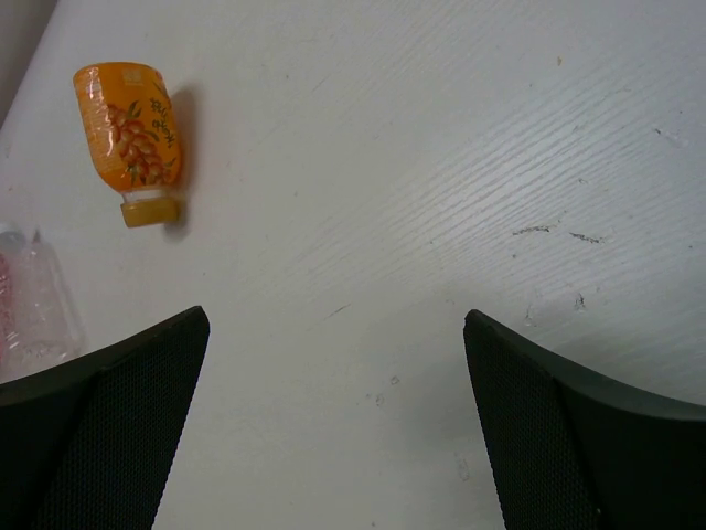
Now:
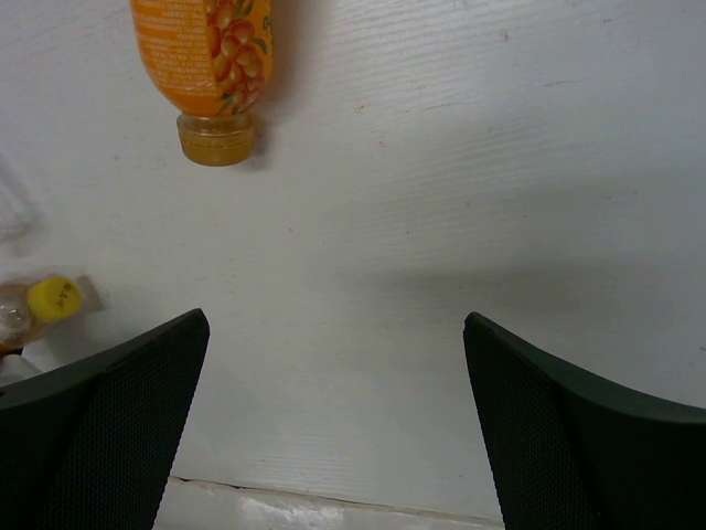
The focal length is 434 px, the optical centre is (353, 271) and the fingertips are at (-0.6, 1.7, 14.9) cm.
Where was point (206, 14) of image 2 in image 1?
[110, 119]
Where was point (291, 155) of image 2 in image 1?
[198, 215]
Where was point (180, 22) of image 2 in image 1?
[97, 125]
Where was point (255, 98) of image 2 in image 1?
[158, 172]
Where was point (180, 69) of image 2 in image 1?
[101, 154]
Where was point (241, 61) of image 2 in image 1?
[135, 143]
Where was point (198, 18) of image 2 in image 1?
[105, 122]
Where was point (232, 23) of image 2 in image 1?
[126, 122]
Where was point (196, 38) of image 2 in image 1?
[106, 133]
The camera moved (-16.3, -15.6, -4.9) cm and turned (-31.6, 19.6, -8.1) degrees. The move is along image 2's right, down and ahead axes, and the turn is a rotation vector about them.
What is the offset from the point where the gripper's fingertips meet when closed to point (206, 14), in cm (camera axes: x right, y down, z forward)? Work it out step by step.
Match in image 1: (110, 119)
Lens distortion: small
Without the rotation = (110, 119) rotated by (31.6, -19.6, 8.1) degrees = (-384, -596)
Shift in y = -596 − 14 = -610 px
Pixels from centre = -596 − 271 = -867 px
Depth = (focal length × move down − pixels from centre × move ahead) / shift = (434 × (-15.6) − (-867) × (-4.9)) / (-610) = (-6770.4 − 4248.3) / (-610) = -11018.7 / (-610) = 18.1 cm
Right of the camera ≈ -6.2 cm
Down from the camera ≈ -10.9 cm
Offset = (right, down, depth) − fingertips = (-6.2, -10.9, 18.1) − (-0.6, 1.7, 14.9) = (-5.6, -12.6, 3.2) cm
Would the fingertips close on that exact spot? no
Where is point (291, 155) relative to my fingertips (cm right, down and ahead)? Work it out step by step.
Match in image 1: (198, 215)
Lens distortion: small
Without the rotation = (198, 215) rotated by (31.6, -19.6, 8.1) degrees = (-65, -200)
Shift in x = -65 − 291 = -356 px
Pixels from centre = -65 − 353 = -418 px
Depth = (focal length × move right − pixels from centre × move ahead) / shift = (434 × (-16.3) − (-418) × (-4.9)) / (-356) = (-7074.2 − 2048.2) / (-356) = -9122.4 / (-356) = 25.6 cm
Right of the camera = (x − centre x) × depth / focal length = (291 − 353) × 25.6 / 434 = -3.7 cm
Down from the camera = (y − centre y) × depth / focal length = (155 − 271) × 25.6 / 434 = -6.8 cm
Offset = (right, down, depth) − fingertips = (-3.7, -6.8, 25.6) − (-0.6, 1.7, 14.9) = (-3.1, -8.5, 10.7) cm
Would the fingertips close on that exact spot? no
